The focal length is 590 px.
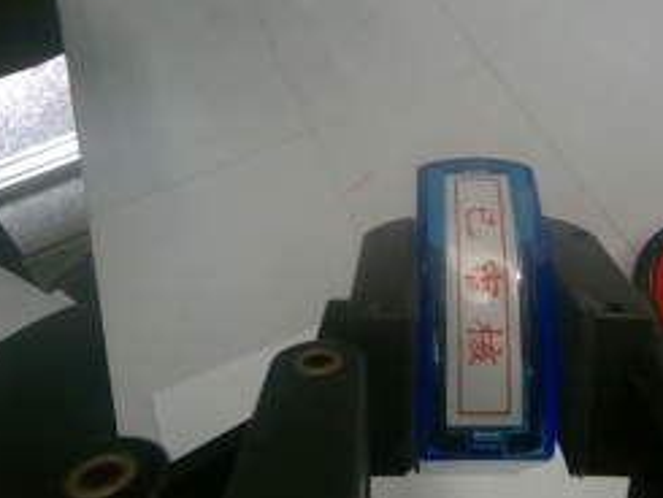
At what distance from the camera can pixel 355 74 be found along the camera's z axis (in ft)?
0.96

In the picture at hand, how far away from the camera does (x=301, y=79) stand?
0.978 feet

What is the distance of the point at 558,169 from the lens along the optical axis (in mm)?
237

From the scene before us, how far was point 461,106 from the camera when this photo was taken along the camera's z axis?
10.51 inches

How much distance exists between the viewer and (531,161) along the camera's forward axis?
243mm

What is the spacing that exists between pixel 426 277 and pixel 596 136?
7.71 inches

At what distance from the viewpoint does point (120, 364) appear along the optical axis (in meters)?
0.24

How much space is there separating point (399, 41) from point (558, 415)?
10.04 inches

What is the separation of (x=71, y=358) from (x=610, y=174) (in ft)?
0.80

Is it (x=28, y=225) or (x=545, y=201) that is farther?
(x=28, y=225)

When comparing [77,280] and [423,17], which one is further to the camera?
[77,280]

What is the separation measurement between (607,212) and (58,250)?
3.822ft

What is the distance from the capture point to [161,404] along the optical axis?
0.733ft

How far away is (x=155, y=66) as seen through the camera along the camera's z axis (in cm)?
32.6

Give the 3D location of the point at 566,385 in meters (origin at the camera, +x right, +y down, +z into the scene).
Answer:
(0.032, 0.019, 0.077)

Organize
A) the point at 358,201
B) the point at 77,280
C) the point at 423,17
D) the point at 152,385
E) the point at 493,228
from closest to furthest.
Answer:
the point at 493,228
the point at 152,385
the point at 358,201
the point at 423,17
the point at 77,280

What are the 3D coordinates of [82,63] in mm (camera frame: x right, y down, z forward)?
(-133, -101, 340)

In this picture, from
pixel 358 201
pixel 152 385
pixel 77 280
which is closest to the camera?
pixel 152 385

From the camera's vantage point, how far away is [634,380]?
0.231ft

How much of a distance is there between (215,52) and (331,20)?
64 millimetres

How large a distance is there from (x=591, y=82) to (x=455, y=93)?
0.208 ft

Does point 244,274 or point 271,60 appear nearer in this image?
point 244,274

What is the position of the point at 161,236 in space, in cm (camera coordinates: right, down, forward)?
(-7.1, -0.5, 26.5)
